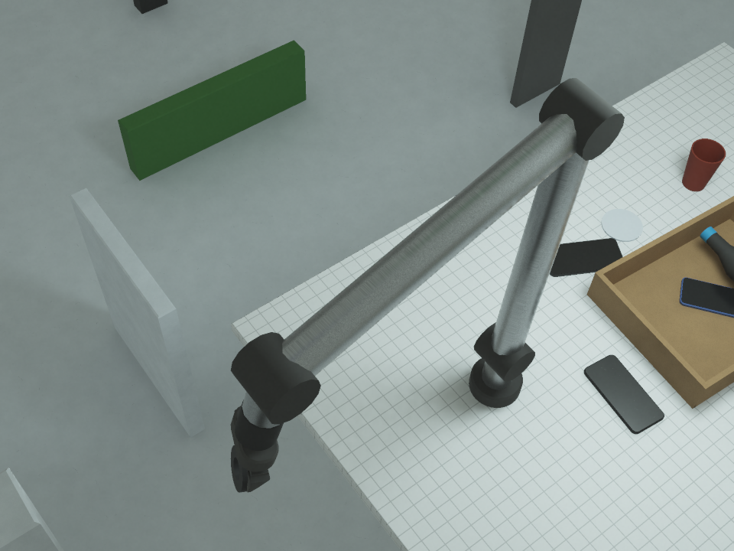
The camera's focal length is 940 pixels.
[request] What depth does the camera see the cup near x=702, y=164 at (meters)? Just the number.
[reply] 1.97
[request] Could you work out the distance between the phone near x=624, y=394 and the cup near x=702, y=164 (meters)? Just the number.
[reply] 0.56
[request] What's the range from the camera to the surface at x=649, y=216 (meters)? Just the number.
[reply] 2.00
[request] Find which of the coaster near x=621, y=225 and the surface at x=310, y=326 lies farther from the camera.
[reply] coaster near x=621, y=225
